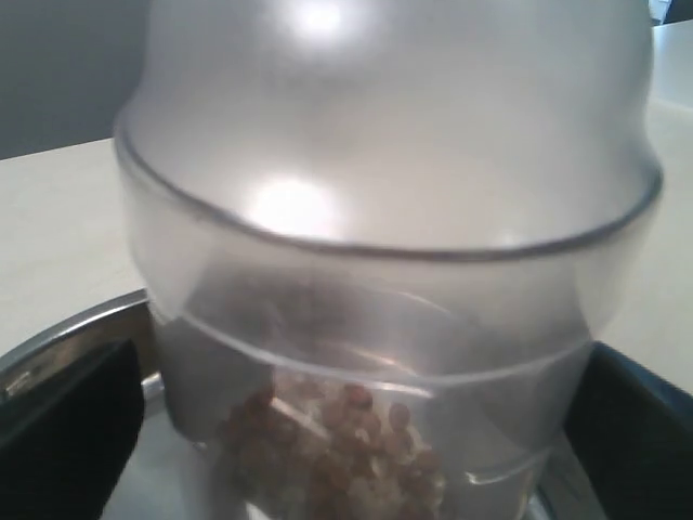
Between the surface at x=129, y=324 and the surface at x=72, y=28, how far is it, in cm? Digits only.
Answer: 63.4
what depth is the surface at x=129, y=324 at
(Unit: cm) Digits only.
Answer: 23.1
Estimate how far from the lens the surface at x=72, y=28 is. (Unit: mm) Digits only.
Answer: 713
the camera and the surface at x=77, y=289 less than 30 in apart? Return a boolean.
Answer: true
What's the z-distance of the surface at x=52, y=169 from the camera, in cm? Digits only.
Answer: 41.6
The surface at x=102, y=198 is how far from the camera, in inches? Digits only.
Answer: 15.0
